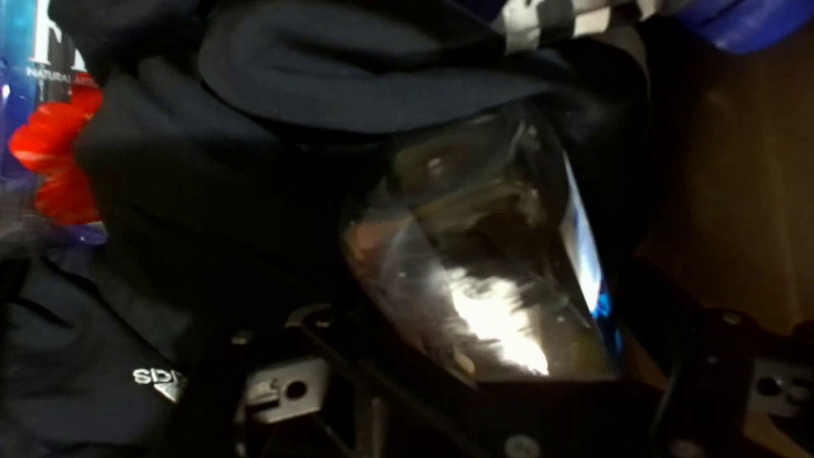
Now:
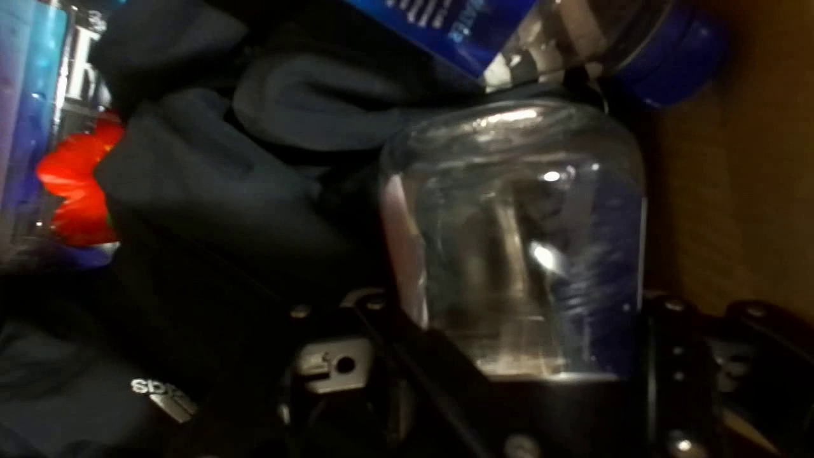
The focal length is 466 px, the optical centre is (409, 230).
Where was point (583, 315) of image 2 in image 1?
moved
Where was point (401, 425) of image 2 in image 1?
on the gripper
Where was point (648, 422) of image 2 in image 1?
on the gripper
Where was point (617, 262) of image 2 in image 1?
moved
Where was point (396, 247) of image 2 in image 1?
moved
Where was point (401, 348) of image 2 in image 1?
on the gripper
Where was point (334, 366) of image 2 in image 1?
on the gripper
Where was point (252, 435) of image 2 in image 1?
on the gripper
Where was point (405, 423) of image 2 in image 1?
on the gripper
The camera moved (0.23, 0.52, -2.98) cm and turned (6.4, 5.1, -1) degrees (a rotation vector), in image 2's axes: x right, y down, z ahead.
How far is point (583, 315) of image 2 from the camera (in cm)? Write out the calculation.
Match in image 1: it moved, so can't triangulate
Estimated depth ≈ 13.2 cm
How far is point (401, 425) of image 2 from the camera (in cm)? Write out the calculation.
Match in image 1: it moves with the camera, so can't triangulate
Estimated depth ≈ 10.2 cm
